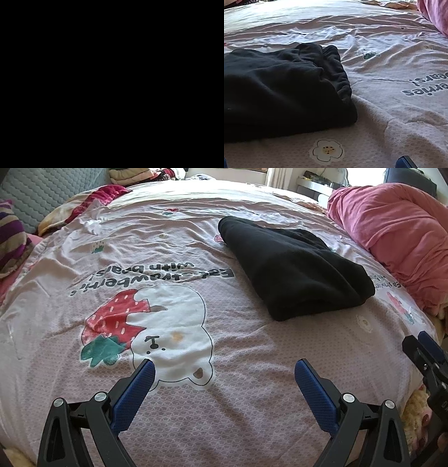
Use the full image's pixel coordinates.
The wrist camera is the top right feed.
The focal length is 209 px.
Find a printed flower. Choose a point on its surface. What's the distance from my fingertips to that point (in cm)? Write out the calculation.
Where the fingertips would meet: pixel (312, 157), depth ≈ 12.9 cm
Printed flower: pixel (327, 151), depth ≈ 20.3 cm
Ahead = object depth - fingertip depth = 20.3 - 12.9 = 7.4 cm
Right of the fingertips ≈ 1.5 cm
Down from the fingertips ≈ 1.5 cm
Total distance = √(ahead² + right² + down²) = √(7.4² + 1.5² + 1.5²) = 7.7 cm
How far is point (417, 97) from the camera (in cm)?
26.4
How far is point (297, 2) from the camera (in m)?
1.35
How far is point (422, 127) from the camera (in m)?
0.20
